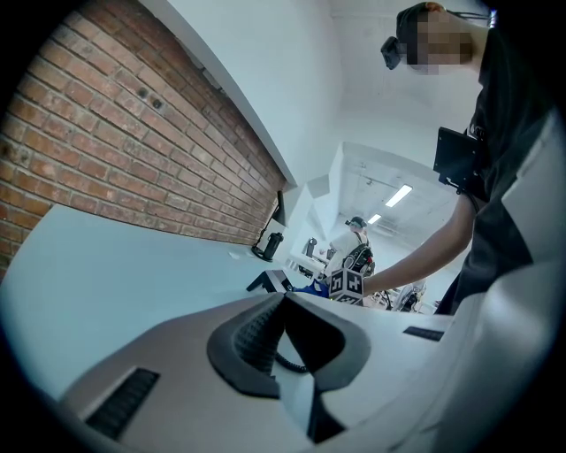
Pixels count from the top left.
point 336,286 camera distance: 311 mm.
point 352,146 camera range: 1340 mm.
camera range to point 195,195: 568 mm.
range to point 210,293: 314 mm.
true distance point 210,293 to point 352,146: 1830 mm.
